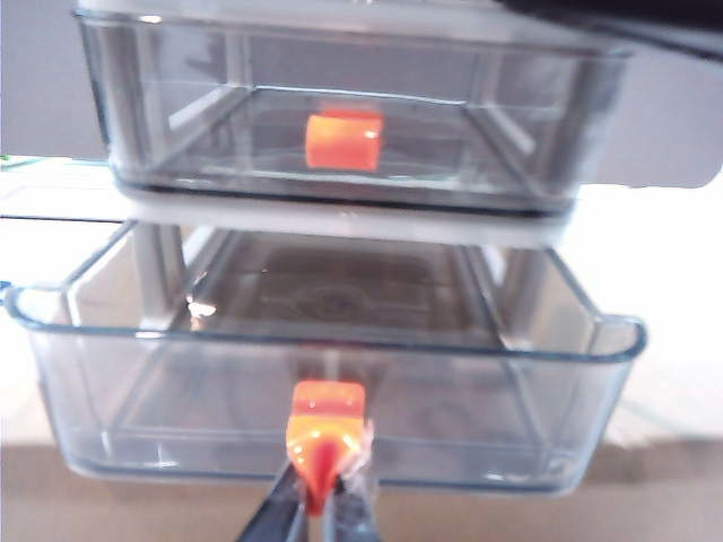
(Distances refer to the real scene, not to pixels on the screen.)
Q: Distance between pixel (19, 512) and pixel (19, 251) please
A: About 13.5 inches
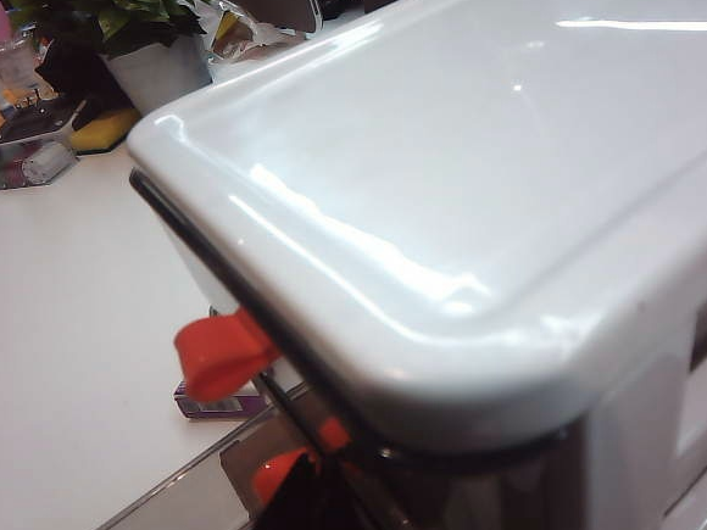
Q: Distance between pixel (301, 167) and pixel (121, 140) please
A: About 36.2 inches
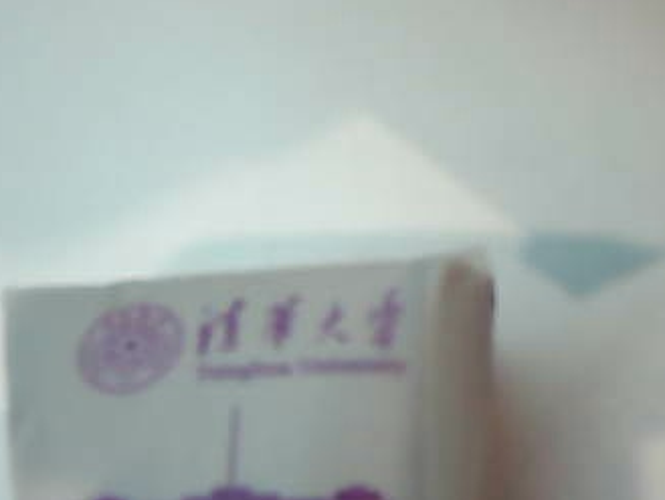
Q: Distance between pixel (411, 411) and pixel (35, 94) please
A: About 3.4 inches
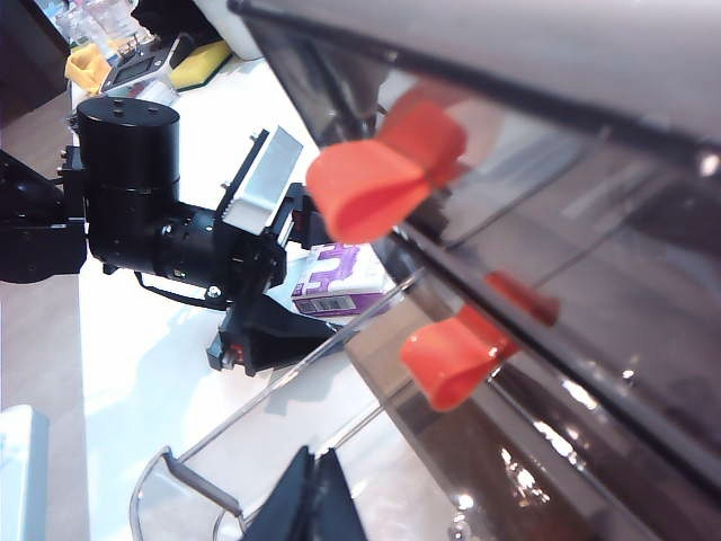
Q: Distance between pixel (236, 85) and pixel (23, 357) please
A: About 66.8 inches
